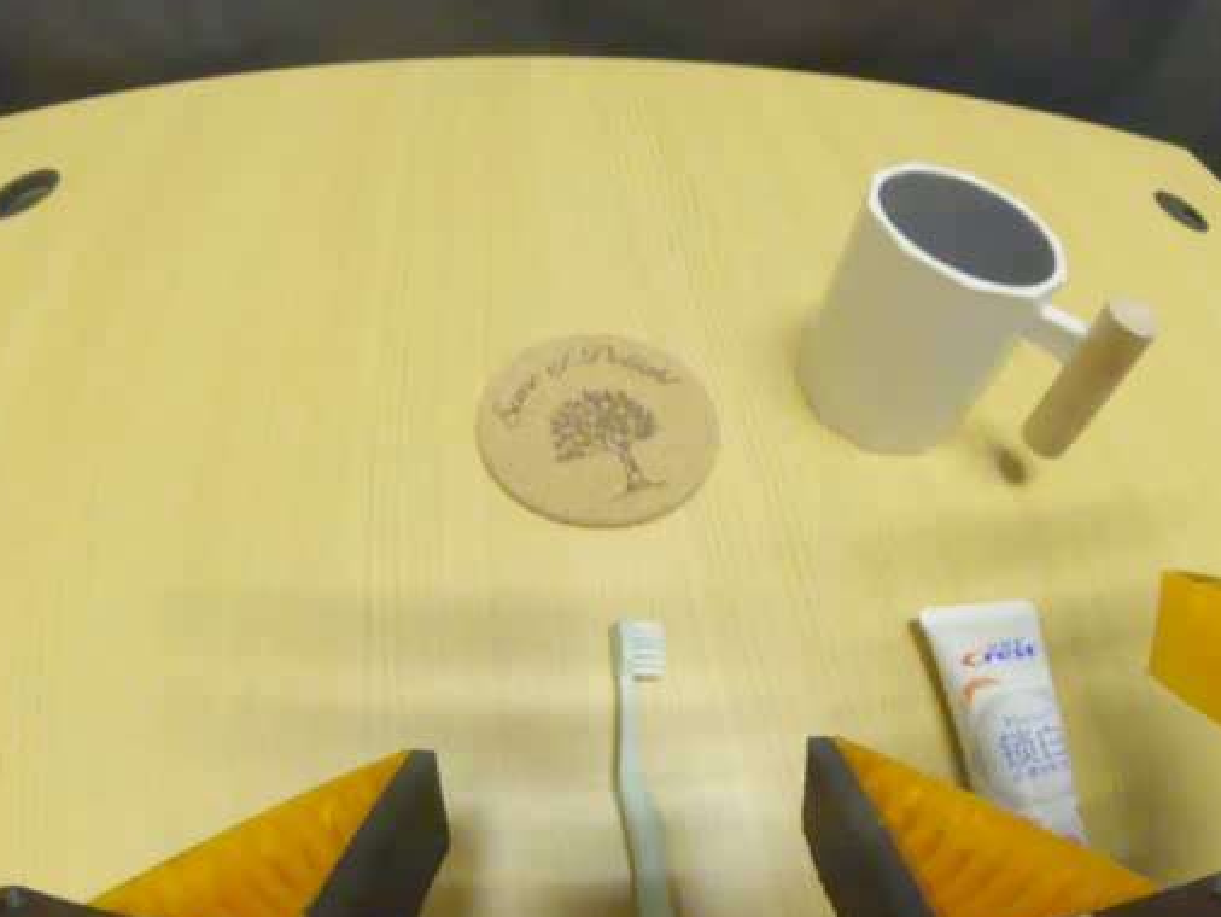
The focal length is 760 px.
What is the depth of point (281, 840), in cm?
10.0
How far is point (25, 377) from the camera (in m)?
0.288
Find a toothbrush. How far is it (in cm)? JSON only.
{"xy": [643, 650], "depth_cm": 24.1}
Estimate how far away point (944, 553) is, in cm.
27.7
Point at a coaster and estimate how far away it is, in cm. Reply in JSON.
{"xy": [589, 409], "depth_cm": 30.2}
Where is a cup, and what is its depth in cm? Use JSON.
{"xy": [901, 360], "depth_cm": 26.7}
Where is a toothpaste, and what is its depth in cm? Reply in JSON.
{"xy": [985, 638], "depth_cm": 23.8}
